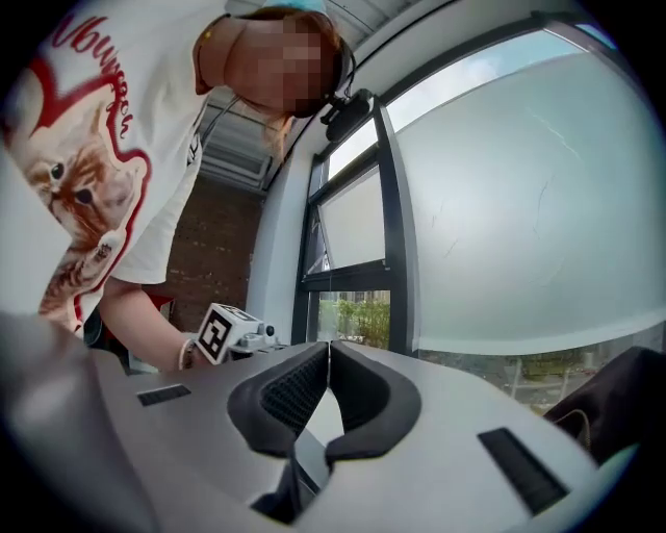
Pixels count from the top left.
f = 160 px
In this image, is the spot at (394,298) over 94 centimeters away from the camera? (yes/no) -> No.
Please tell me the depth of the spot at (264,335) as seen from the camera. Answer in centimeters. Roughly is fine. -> 21 centimeters.
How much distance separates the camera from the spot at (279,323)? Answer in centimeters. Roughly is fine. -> 120 centimeters.
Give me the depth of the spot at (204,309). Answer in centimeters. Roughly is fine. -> 168 centimeters.
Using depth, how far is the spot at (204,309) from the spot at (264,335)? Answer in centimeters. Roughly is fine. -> 217 centimeters.
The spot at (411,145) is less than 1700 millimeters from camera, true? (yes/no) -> Yes.
